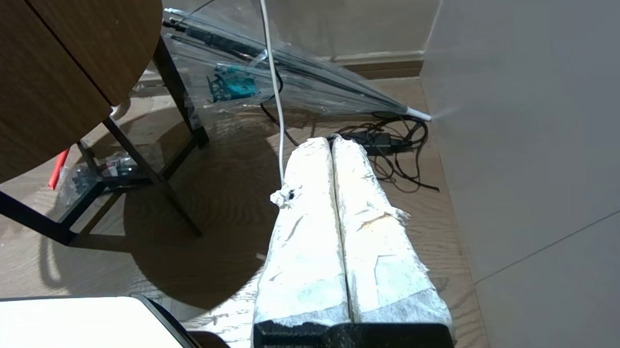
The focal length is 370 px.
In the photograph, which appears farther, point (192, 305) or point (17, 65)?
point (192, 305)

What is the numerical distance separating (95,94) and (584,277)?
20.66 inches

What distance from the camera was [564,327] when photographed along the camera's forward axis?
42.2 cm

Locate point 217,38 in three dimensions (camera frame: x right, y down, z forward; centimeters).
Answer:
(-18.7, -27.4, 72.5)

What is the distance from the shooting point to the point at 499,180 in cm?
53.3

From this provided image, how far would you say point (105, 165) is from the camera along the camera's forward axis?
820 mm

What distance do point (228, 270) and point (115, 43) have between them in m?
0.563

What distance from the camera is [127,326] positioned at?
1.395ft

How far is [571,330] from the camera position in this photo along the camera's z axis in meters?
0.410

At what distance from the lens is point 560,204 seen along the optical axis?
0.404 metres

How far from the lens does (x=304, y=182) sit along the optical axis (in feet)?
0.324

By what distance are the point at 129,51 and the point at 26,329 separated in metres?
0.352

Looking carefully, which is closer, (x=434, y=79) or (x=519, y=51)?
(x=519, y=51)

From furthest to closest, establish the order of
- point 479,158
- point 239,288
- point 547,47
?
point 239,288
point 479,158
point 547,47

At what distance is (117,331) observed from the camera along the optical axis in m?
0.422

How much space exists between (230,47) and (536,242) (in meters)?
0.626

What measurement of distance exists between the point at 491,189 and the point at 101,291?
79.9 cm

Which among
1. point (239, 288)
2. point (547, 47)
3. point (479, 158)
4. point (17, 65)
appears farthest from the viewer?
point (239, 288)

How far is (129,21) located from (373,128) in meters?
0.592

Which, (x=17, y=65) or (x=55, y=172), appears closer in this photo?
(x=17, y=65)

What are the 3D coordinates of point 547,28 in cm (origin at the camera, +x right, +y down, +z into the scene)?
(25.5, -15.7, 39.6)

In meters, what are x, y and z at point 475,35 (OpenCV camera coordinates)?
(0.254, -0.214, 0.565)

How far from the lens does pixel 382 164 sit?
31.37 inches
